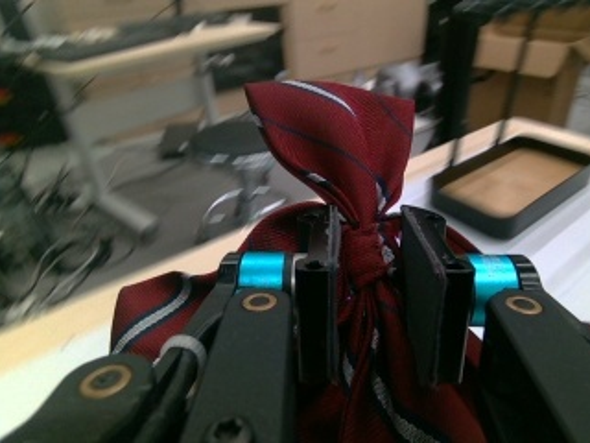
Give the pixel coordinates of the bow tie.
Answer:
(336, 130)

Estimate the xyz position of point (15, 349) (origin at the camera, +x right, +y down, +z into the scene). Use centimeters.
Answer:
(-20.9, 9.7, 31.9)

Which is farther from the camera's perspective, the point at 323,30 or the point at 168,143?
the point at 323,30

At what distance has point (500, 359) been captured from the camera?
6.1 cm

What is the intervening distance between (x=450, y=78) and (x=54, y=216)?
1.634 meters

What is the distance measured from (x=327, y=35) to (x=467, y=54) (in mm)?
1793

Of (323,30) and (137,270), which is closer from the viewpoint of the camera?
(137,270)

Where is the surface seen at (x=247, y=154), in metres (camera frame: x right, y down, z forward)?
(-0.126, -0.184, 1.112)

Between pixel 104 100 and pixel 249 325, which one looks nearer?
pixel 249 325

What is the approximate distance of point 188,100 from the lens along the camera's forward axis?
6.177 ft

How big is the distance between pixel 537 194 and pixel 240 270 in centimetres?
41.8

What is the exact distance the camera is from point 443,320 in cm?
7.2

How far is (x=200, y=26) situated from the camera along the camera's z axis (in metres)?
1.583

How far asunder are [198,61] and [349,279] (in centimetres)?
189.4

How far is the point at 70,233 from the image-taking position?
63.69 inches

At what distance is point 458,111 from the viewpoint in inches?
53.14

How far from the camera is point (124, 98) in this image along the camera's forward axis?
167.0 centimetres

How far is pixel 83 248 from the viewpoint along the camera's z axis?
59.88 inches
